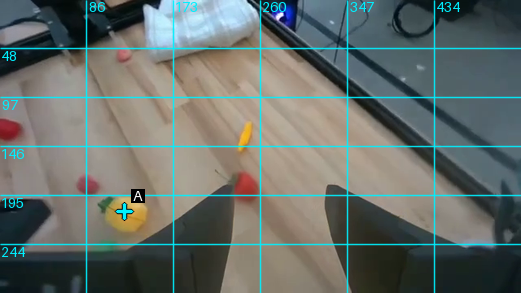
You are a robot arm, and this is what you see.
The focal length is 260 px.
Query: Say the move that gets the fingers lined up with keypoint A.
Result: Left: 0.192 m, down: 0.149 m.
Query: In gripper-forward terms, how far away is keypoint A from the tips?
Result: Roughly 0.206 m.
